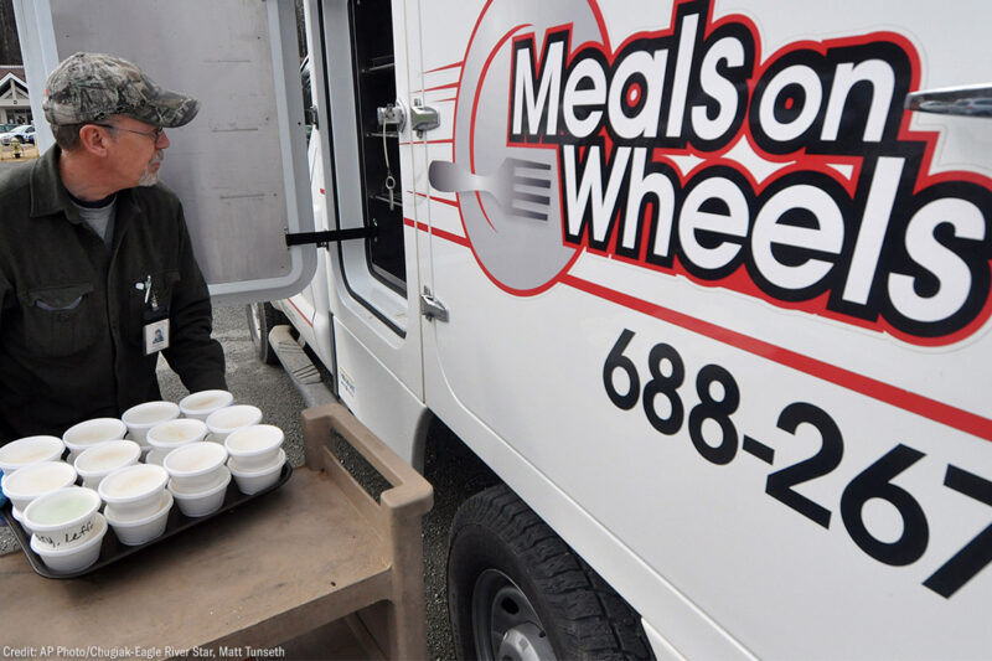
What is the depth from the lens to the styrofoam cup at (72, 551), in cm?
102.7
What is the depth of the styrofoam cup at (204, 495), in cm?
116.8
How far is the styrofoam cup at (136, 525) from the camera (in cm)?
108.5
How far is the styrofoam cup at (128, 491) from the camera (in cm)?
110.8
